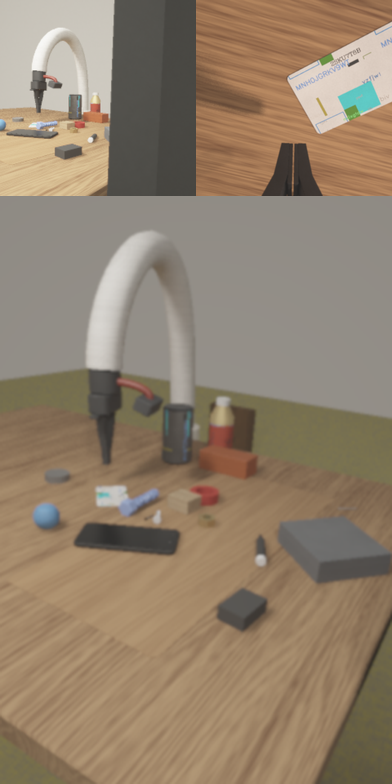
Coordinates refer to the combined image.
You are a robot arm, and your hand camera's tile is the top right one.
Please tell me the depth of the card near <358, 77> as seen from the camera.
~15.5 centimeters.
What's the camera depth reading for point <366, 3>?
~13.8 centimeters.
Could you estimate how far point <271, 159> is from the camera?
~18.2 centimeters.
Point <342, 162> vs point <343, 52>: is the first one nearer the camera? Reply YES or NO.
NO.
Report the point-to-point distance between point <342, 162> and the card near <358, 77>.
~7.5 centimeters.
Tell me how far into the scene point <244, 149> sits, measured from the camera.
~17.9 centimeters.
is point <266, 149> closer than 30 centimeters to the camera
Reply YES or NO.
YES.
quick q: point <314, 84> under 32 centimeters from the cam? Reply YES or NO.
YES.
